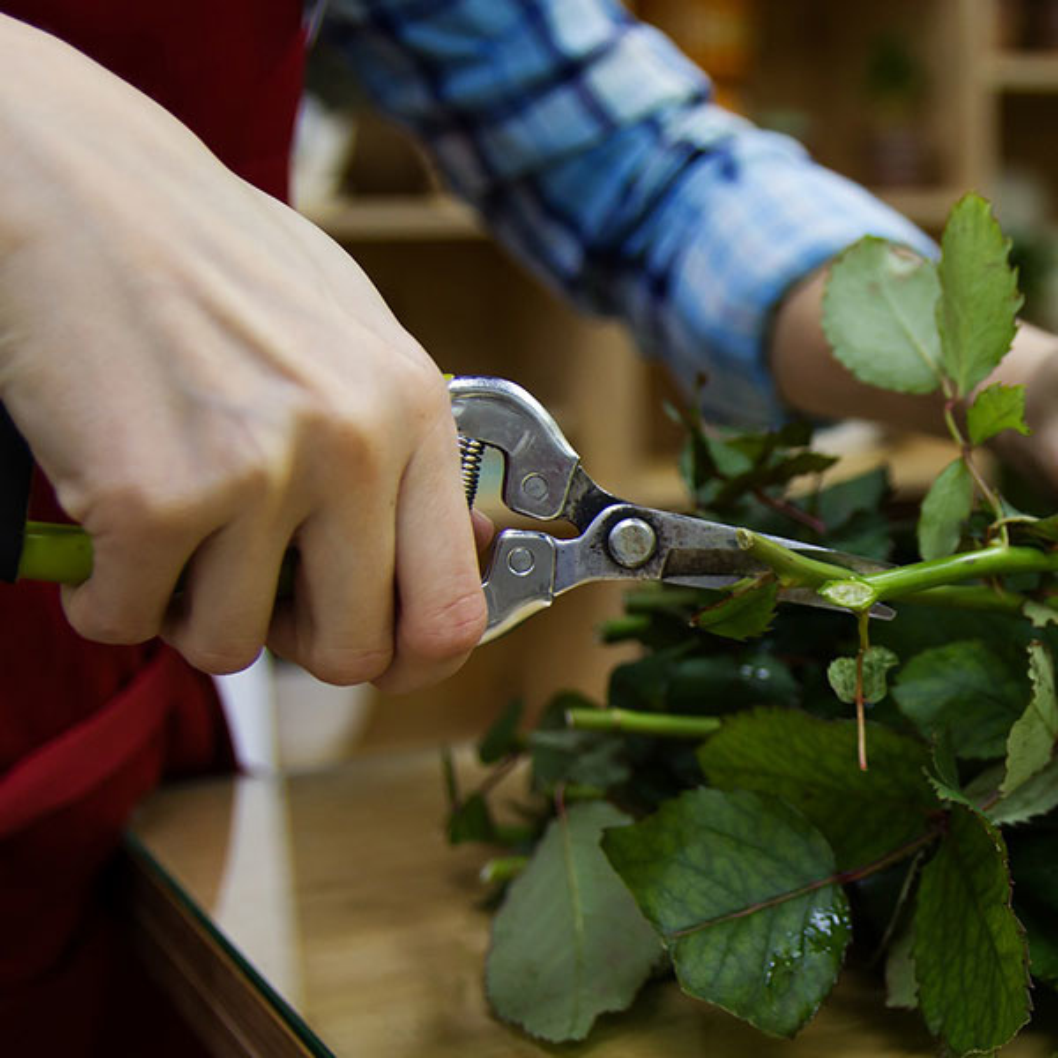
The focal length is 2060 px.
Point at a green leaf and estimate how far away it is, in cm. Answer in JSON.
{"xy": [739, 901], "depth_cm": 39.8}
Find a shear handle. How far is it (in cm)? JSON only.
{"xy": [517, 443], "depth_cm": 41.1}
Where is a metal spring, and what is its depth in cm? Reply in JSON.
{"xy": [469, 466], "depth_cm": 41.5}
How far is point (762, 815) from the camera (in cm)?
40.7
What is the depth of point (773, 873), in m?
0.402
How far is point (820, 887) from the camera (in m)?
0.403
